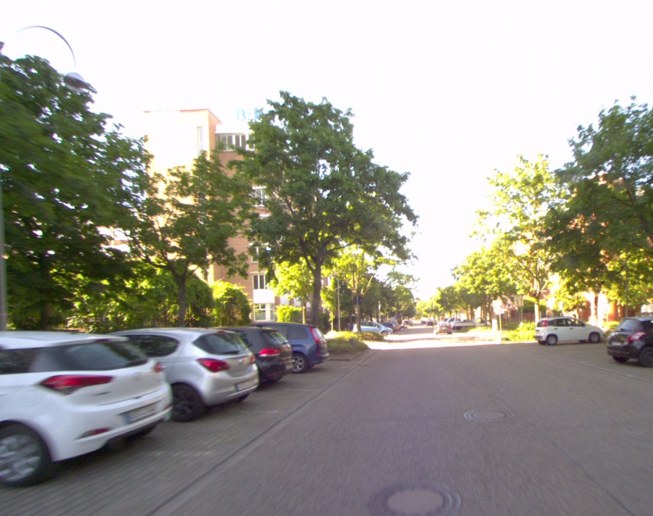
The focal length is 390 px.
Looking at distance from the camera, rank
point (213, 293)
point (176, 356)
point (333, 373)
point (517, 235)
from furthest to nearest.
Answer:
point (213, 293) → point (517, 235) → point (333, 373) → point (176, 356)

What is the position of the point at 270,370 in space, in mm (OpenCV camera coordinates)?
(-1208, 2591, 9133)

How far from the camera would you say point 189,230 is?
50.6ft

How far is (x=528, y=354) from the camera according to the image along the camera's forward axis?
16031mm

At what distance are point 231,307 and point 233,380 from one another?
37.5 meters

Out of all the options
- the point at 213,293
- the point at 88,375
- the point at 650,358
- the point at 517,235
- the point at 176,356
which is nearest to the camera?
the point at 88,375

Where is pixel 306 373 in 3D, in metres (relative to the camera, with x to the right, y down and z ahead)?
(-0.57, 3.75, 12.74)

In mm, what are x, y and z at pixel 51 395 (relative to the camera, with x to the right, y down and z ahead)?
(-2584, 1376, 4308)

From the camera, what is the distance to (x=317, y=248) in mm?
18619

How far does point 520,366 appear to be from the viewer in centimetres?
1225

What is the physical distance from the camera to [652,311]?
2804cm

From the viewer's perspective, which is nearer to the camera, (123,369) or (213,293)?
(123,369)

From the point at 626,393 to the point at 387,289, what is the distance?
67912 millimetres

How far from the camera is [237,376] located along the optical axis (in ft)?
23.0

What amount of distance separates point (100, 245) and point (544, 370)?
15.6m

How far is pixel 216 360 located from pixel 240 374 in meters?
0.57

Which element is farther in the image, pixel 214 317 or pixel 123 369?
pixel 214 317

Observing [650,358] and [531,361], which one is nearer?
[650,358]

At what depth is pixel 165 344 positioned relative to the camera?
685 centimetres

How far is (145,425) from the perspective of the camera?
4961mm

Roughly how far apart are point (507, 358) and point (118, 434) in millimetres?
14303

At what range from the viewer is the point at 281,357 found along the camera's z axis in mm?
9564

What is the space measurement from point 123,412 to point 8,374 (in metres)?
1.04
